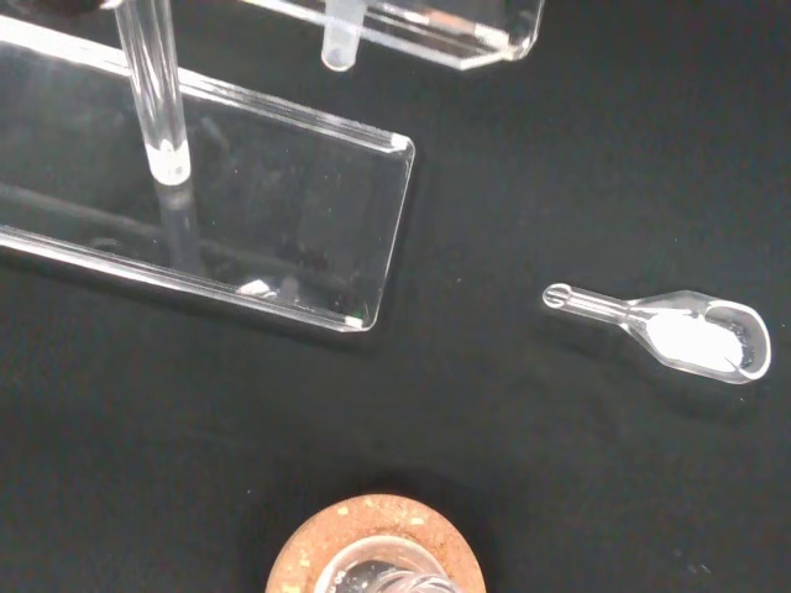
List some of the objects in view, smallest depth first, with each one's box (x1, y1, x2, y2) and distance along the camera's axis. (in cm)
- translucent plastic tube: [115, 0, 190, 185], 22.7 cm
- clear plastic tray: [0, 17, 414, 331], 33.1 cm
- glass weighing scoop: [543, 283, 771, 384], 34.8 cm

